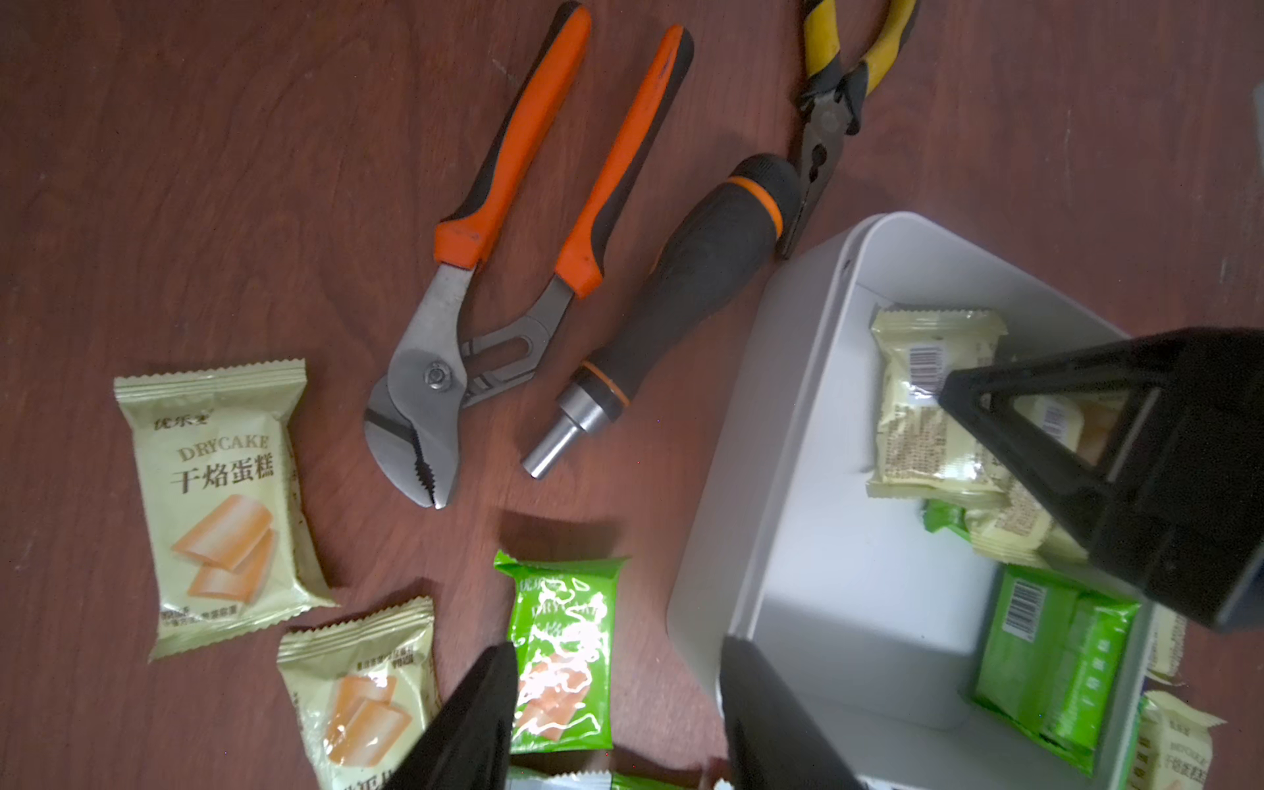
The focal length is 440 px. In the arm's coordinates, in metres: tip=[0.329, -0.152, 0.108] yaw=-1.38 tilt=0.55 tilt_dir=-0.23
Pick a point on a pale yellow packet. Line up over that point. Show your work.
Pale yellow packet: at (230, 541)
Where the gripper would land: (570, 537)
Error right in the image ~ -0.114 m
Error up in the image ~ 0.011 m
Image right, in the arm's axes = (cos(yaw), sin(yaw)) = (cos(-1.38), sin(-1.38)) = (0.190, -0.982)
Image up, in the arm's axes = (-sin(yaw), cos(yaw)) = (0.982, 0.190)
Move = error right * image right + error up * image up = -0.114 * (0.190, -0.982) + 0.011 * (0.982, 0.190) = (-0.011, 0.114) m
Goal = tip + move = (0.329, -0.152) + (-0.011, 0.114) = (0.318, -0.038) m
Distance to move = sqrt((-0.011)**2 + 0.114**2) = 0.115 m
Already lined up (within 0.02 m)? 0.115 >= 0.02, so no
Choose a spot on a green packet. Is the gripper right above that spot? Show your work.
Green packet: at (563, 602)
Where the gripper would land: (570, 537)
Error right in the image ~ -0.006 m
Error up in the image ~ -0.018 m
Image right, in the arm's axes = (cos(yaw), sin(yaw)) = (cos(-1.38), sin(-1.38)) = (0.190, -0.982)
Image up, in the arm's axes = (-sin(yaw), cos(yaw)) = (0.982, 0.190)
Move = error right * image right + error up * image up = -0.006 * (0.190, -0.982) + (-0.018) * (0.982, 0.190) = (-0.019, 0.002) m
Goal = tip + move = (0.329, -0.152) + (-0.019, 0.002) = (0.310, -0.150) m
Distance to move = sqrt((-0.019)**2 + 0.002**2) = 0.019 m
Lined up (within 0.02 m)? 0.019 < 0.02, so yes
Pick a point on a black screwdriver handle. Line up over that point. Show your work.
Black screwdriver handle: at (721, 242)
Where the gripper would land: (570, 537)
Error right in the image ~ 0.054 m
Error up in the image ~ 0.110 m
Image right, in the arm's axes = (cos(yaw), sin(yaw)) = (cos(-1.38), sin(-1.38)) = (0.190, -0.982)
Image up, in the arm's axes = (-sin(yaw), cos(yaw)) = (0.982, 0.190)
Move = error right * image right + error up * image up = 0.054 * (0.190, -0.982) + 0.110 * (0.982, 0.190) = (0.118, -0.032) m
Goal = tip + move = (0.329, -0.152) + (0.118, -0.032) = (0.447, -0.184) m
Distance to move = sqrt(0.118**2 + (-0.032)**2) = 0.122 m
Already lined up (within 0.02 m)? 0.122 >= 0.02, so no
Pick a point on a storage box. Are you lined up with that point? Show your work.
Storage box: at (814, 569)
Where the gripper would land: (570, 537)
Error right in the image ~ 0.116 m
Error up in the image ~ -0.021 m
Image right, in the arm's axes = (cos(yaw), sin(yaw)) = (cos(-1.38), sin(-1.38)) = (0.190, -0.982)
Image up, in the arm's axes = (-sin(yaw), cos(yaw)) = (0.982, 0.190)
Move = error right * image right + error up * image up = 0.116 * (0.190, -0.982) + (-0.021) * (0.982, 0.190) = (0.001, -0.118) m
Goal = tip + move = (0.329, -0.152) + (0.001, -0.118) = (0.330, -0.270) m
Distance to move = sqrt(0.001**2 + (-0.118)**2) = 0.118 m
Lined up (within 0.02 m)? 0.118 >= 0.02, so no
